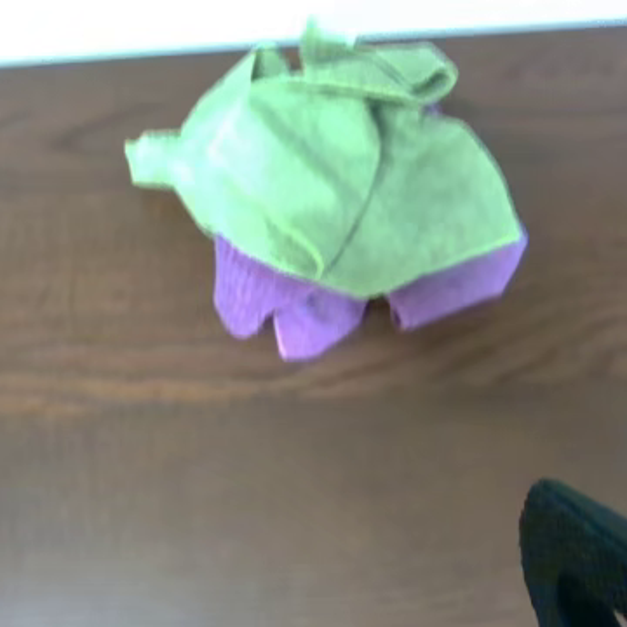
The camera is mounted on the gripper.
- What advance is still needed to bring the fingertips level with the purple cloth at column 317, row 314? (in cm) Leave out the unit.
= 27.6
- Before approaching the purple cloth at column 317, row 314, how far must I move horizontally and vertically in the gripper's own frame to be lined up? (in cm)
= right: 4.7, down: 9.0
